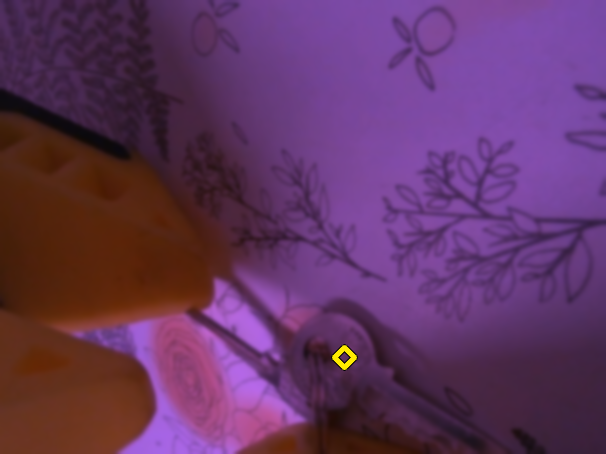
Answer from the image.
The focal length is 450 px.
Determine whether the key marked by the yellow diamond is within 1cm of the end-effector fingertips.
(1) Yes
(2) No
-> 2
